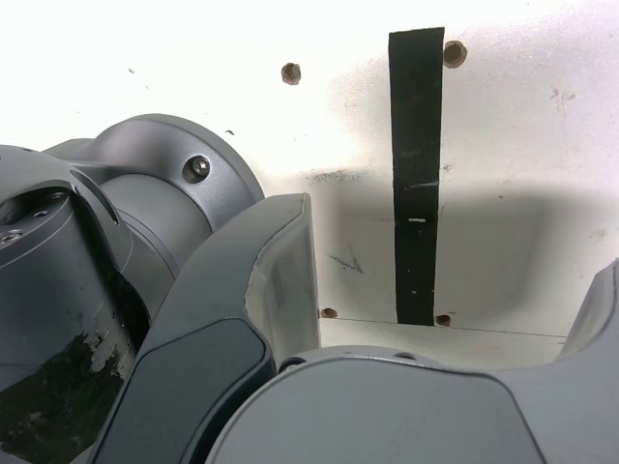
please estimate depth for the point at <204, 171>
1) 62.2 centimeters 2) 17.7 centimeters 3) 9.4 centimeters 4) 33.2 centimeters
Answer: 2
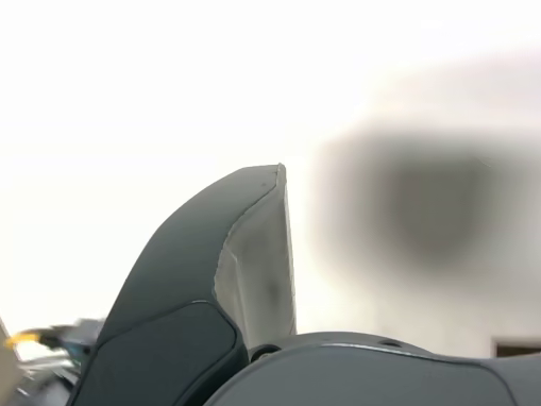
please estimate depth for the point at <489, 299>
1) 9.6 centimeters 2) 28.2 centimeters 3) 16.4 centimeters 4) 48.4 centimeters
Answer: 2
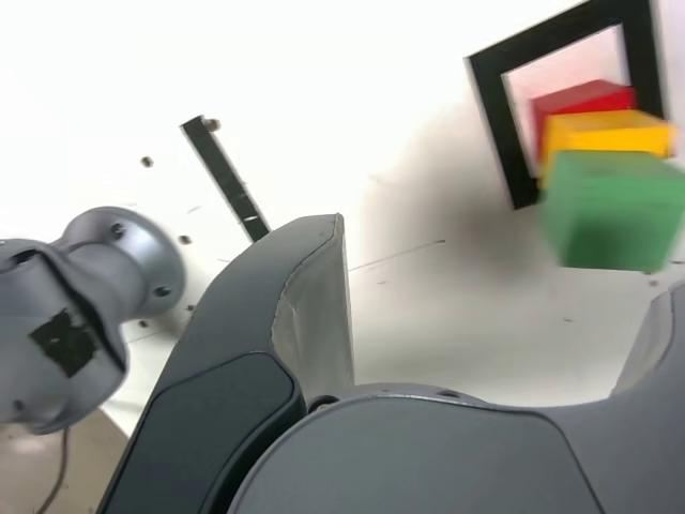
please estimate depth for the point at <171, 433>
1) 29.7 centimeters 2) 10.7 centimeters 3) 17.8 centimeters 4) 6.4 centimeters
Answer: 4
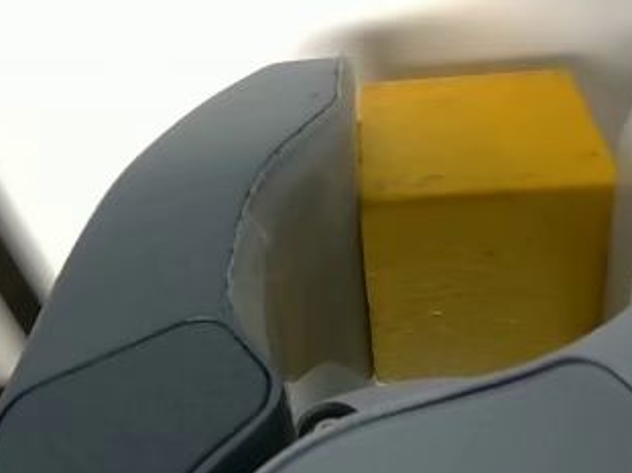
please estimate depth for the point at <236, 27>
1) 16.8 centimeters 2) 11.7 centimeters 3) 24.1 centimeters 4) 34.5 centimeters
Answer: 1
